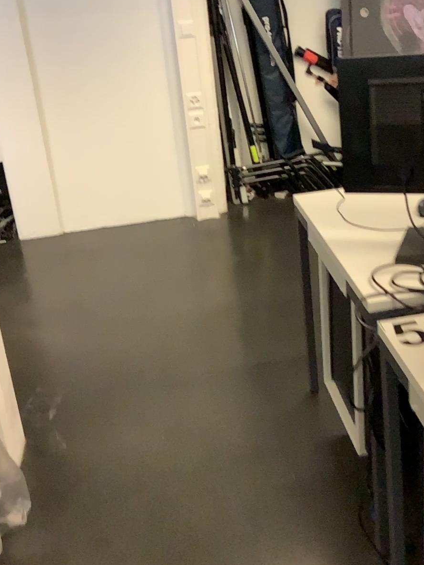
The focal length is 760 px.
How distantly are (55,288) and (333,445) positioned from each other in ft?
5.94

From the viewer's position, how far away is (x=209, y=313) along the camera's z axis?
3332mm

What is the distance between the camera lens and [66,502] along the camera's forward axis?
91.8 inches

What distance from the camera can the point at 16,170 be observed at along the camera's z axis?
428cm

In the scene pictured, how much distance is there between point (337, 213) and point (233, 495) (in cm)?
88

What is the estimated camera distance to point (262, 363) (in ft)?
9.57

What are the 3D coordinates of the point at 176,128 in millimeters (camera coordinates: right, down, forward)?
(-201, -878, 4268)

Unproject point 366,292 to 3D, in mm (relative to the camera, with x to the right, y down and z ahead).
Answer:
(356, 23, 1744)

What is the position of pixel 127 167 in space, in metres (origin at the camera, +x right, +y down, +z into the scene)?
(-0.49, -0.66, 4.34)

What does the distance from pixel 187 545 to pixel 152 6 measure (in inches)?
112

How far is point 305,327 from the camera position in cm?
265

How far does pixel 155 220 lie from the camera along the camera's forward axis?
14.6ft

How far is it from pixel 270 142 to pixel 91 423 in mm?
2493

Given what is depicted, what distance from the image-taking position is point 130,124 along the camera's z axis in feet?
13.9

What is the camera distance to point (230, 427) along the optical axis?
2570 mm

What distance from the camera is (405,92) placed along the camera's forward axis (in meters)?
1.78
